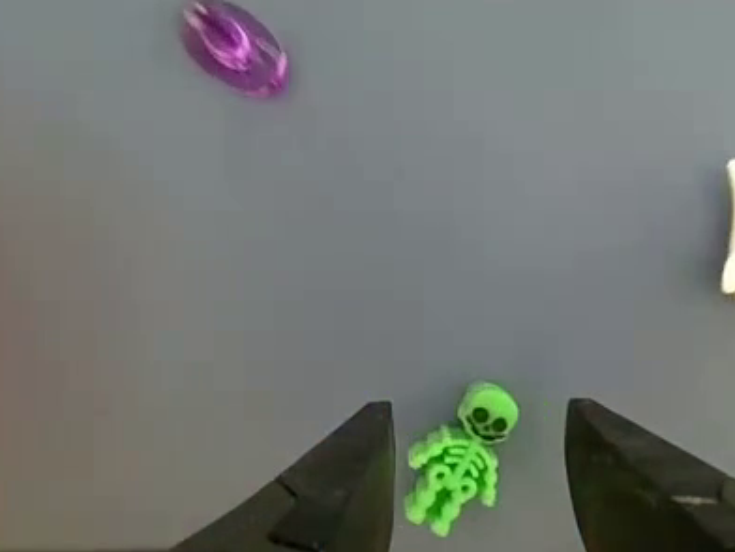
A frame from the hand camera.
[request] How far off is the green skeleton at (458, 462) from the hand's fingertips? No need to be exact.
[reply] ~2cm.
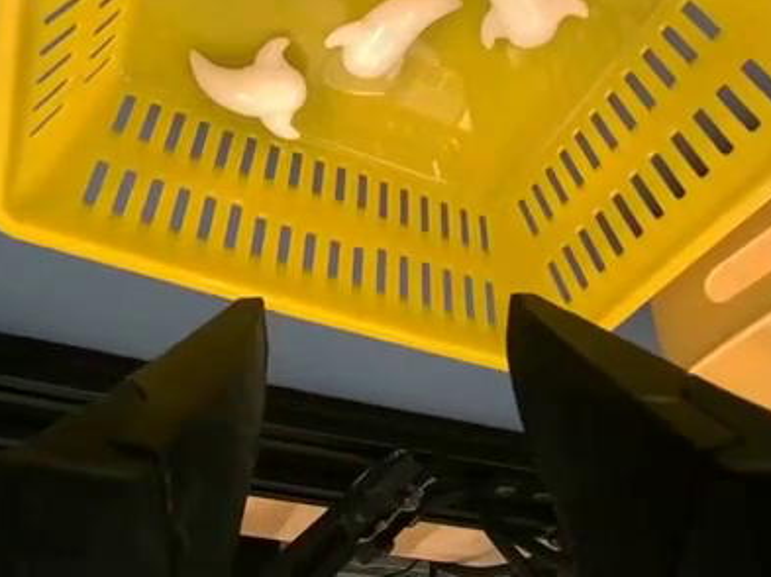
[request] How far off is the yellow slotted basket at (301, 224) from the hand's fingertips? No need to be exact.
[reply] ~7cm.
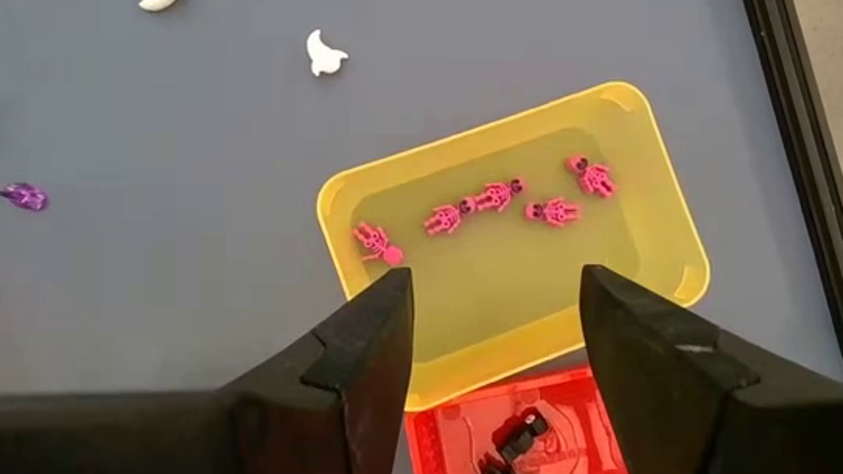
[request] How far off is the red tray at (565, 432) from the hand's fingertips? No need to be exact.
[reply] ~25cm.
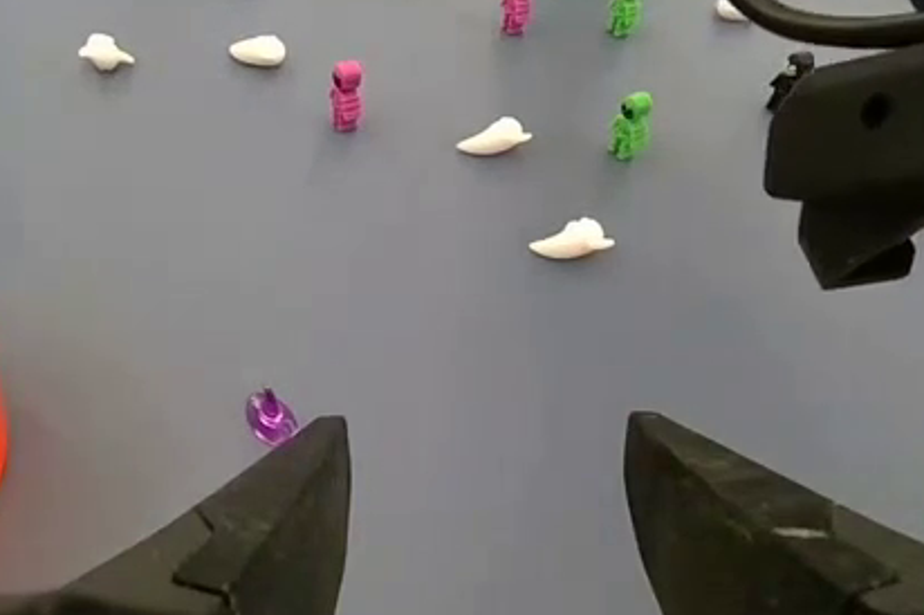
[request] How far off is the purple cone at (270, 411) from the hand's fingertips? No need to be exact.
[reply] ~16cm.
